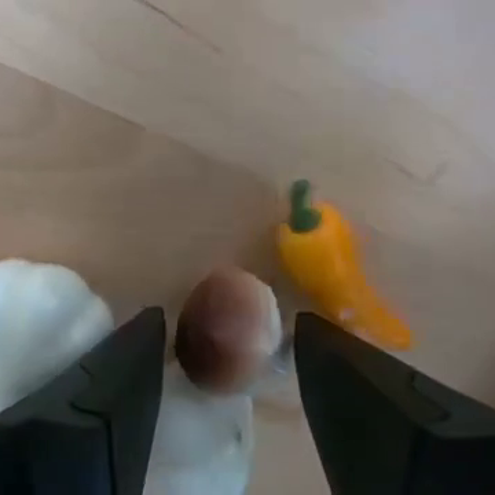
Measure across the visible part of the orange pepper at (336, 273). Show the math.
True span: about 1.4 cm
Edges: (305, 291), (360, 260)
Span in the image = sqrt((360 - 305)^2 + (291 - 260)^2) = 63 px
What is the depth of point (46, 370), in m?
0.082
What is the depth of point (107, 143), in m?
0.090
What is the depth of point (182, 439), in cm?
9.6
